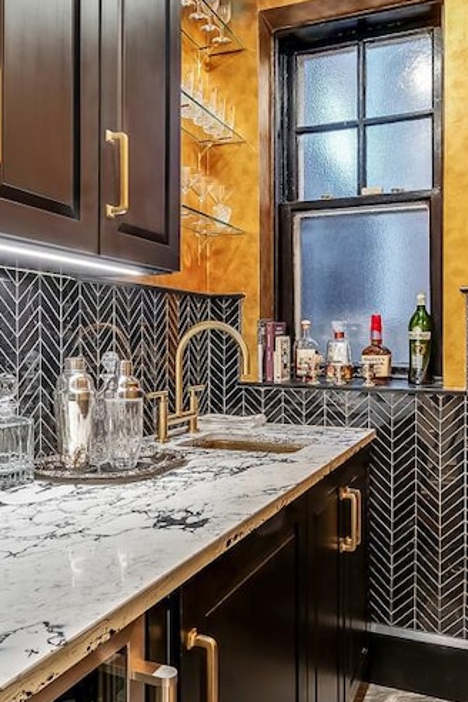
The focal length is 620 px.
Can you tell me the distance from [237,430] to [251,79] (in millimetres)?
1444

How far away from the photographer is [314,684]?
60.7 inches

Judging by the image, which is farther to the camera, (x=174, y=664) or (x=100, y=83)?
(x=100, y=83)

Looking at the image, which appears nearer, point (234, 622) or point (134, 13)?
point (234, 622)

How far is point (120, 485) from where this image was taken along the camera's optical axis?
1.39 metres

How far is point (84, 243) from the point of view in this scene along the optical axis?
4.28 feet

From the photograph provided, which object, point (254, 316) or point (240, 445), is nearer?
point (240, 445)

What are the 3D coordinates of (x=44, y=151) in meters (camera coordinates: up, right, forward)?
(0.38, -0.36, 1.19)

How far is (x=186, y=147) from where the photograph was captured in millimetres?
2490

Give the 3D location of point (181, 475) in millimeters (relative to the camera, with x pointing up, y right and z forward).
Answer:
(-297, -123, 1486)

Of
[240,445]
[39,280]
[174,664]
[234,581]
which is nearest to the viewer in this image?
[174,664]

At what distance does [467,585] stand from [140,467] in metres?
1.34

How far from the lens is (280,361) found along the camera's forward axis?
2.51 meters

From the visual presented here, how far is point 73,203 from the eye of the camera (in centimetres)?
128

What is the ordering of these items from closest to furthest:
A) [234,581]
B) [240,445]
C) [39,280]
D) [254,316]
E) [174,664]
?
[174,664] → [234,581] → [39,280] → [240,445] → [254,316]

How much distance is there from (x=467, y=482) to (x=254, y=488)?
3.85 ft

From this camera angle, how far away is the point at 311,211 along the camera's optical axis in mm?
2646

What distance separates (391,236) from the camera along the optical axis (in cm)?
253

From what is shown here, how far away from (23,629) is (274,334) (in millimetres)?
1928

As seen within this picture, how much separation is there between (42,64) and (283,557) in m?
1.09

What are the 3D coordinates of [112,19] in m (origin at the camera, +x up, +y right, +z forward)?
(0.73, -0.27, 1.38)

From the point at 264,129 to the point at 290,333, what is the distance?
0.85 m

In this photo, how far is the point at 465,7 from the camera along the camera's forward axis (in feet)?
7.36
